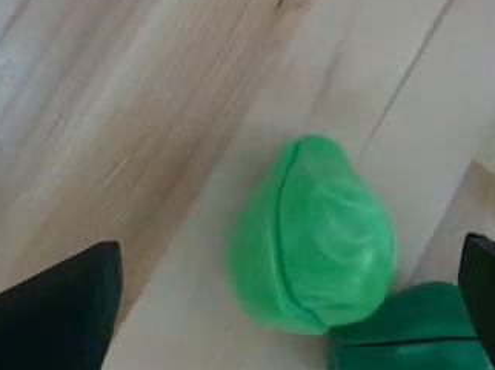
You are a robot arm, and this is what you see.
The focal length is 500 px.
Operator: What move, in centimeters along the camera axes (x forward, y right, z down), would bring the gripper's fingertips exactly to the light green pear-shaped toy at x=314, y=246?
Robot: (2.2, 0.9, 0.0)
